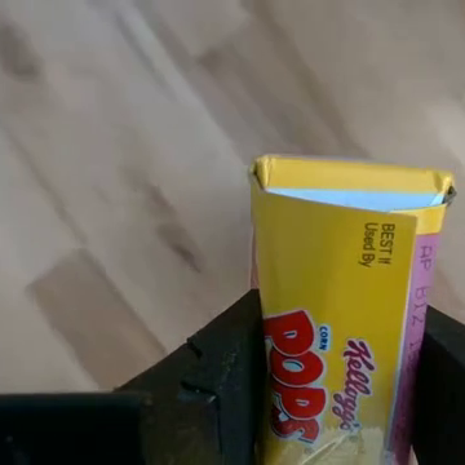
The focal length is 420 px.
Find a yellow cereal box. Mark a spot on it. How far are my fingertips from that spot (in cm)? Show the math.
Where the fingertips would meet: pixel (329, 304), depth ≈ 10.9 cm
Yellow cereal box: pixel (349, 215), depth ≈ 7.0 cm
Forward = object depth − fingertip depth = 7.0 − 10.9 = -3.9 cm
Right of the fingertips ≈ -0.1 cm
Down from the fingertips ≈ -2.1 cm
Total distance = √(forward² + right² + down²) = √((-3.9)² + (-0.1)² + (-2.1)²) = 4.4 cm
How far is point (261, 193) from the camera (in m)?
0.07
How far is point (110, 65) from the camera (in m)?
0.21
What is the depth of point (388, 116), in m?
0.21
